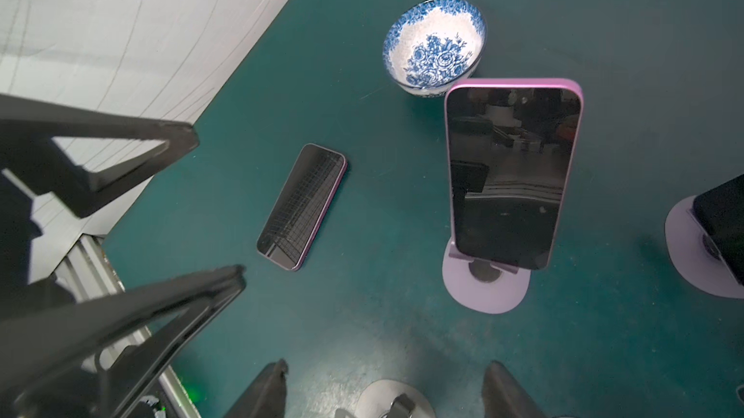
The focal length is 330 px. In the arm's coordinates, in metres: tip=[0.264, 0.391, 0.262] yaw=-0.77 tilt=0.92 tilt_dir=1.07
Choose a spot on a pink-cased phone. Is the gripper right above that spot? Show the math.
Pink-cased phone: at (470, 83)
Where the gripper would land: (463, 355)
Gap right in the image ≈ 0.037 m
Gap up in the image ≈ 0.132 m
Image right, in the arm's axes = (cos(yaw), sin(yaw)) = (cos(-0.77), sin(-0.77)) = (0.718, -0.696)
Image up, in the arm's axes = (-sin(yaw), cos(yaw)) = (0.696, 0.718)
Move = gap right × image right + gap up × image up = 0.037 × (0.718, -0.696) + 0.132 × (0.696, 0.718) = (0.118, 0.069) m
Target = tip + move = (0.264, 0.391) + (0.118, 0.069) = (0.382, 0.460) m
Distance to move = √(0.118² + 0.069²) = 0.137 m
Lined up (within 0.02 m)? 0.137 ≥ 0.02, so no
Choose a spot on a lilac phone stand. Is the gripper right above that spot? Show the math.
Lilac phone stand: at (699, 264)
Where the gripper would land: (463, 355)
Gap right in the image ≈ 0.202 m
Gap up in the image ≈ 0.065 m
Image right, in the arm's axes = (cos(yaw), sin(yaw)) = (cos(-0.77), sin(-0.77)) = (0.718, -0.696)
Image up, in the arm's axes = (-sin(yaw), cos(yaw)) = (0.696, 0.718)
Move = gap right × image right + gap up × image up = 0.202 × (0.718, -0.696) + 0.065 × (0.696, 0.718) = (0.190, -0.094) m
Target = tip + move = (0.264, 0.391) + (0.190, -0.094) = (0.454, 0.297) m
Distance to move = √(0.190² + (-0.094)²) = 0.212 m
Lined up (within 0.02 m)? 0.212 ≥ 0.02, so no
